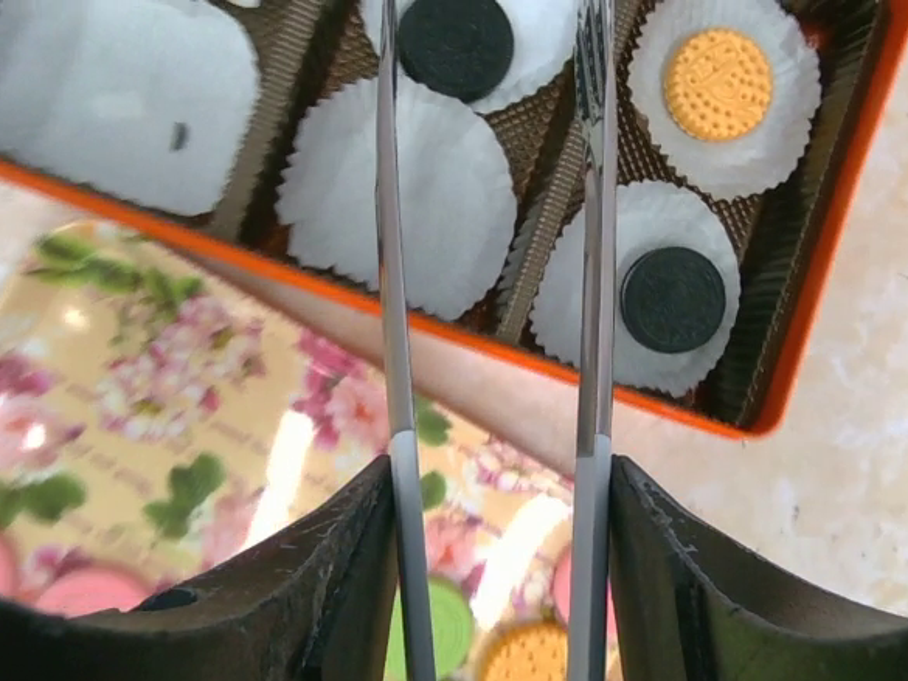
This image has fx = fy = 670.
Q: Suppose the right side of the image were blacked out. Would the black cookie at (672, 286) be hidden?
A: yes
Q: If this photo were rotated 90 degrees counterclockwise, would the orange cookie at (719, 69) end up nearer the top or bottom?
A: top
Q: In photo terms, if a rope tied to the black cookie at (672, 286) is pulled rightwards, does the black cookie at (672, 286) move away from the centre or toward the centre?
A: away from the centre
